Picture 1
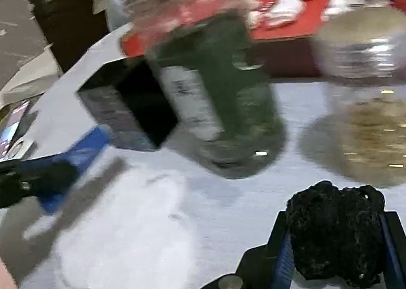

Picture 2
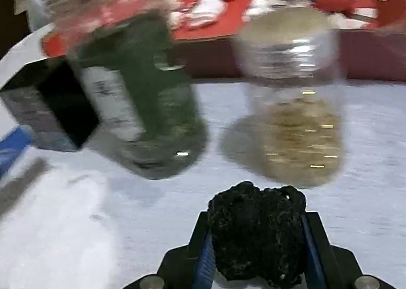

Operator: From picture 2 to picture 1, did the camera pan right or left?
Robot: left
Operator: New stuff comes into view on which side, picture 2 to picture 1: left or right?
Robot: left
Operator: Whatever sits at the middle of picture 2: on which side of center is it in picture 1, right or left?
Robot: right
